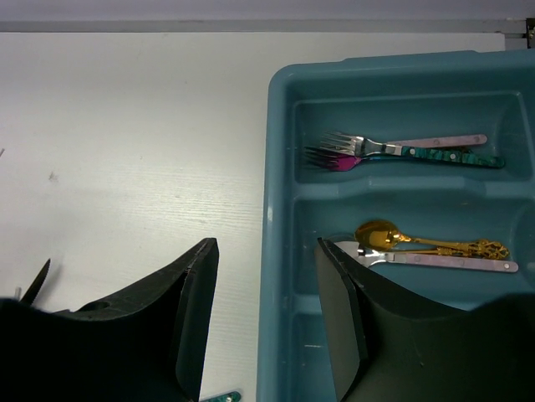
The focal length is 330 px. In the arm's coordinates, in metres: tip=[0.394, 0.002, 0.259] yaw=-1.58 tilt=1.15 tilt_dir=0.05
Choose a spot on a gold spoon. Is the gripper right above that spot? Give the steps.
Gold spoon: at (376, 234)
Spot straight below the gripper: (293, 274)
Gap right in the image: about 0.092 m
Gap up in the image: about 0.045 m
Image right, in the arm's axes = (cos(yaw), sin(yaw)) = (cos(-1.58), sin(-1.58)) = (-0.009, -1.000)
Image up, in the arm's axes = (-sin(yaw), cos(yaw)) = (1.000, -0.009)
Move = gap right * image right + gap up * image up = 0.092 * (-0.009, -1.000) + 0.045 * (1.000, -0.009) = (0.044, -0.092) m
New position = tip + move = (0.394, 0.002) + (0.044, -0.092) = (0.438, -0.090) m
Distance to move = sqrt(0.044^2 + (-0.092)^2) = 0.102 m
Lined up (within 0.02 m)? 0.102 >= 0.02, so no
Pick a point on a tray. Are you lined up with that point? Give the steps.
Tray: at (393, 98)
Spot straight below the gripper: (293, 274)
Gap right in the image: about 0.119 m
Gap up in the image: about 0.197 m
Image right, in the arm's axes = (cos(yaw), sin(yaw)) = (cos(-1.58), sin(-1.58)) = (-0.009, -1.000)
Image up, in the arm's axes = (-sin(yaw), cos(yaw)) = (1.000, -0.009)
Move = gap right * image right + gap up * image up = 0.119 * (-0.009, -1.000) + 0.197 * (1.000, -0.009) = (0.196, -0.121) m
New position = tip + move = (0.394, 0.002) + (0.196, -0.121) = (0.590, -0.119) m
Distance to move = sqrt(0.196^2 + (-0.121)^2) = 0.230 m
Lined up (within 0.02 m)? 0.230 >= 0.02, so no
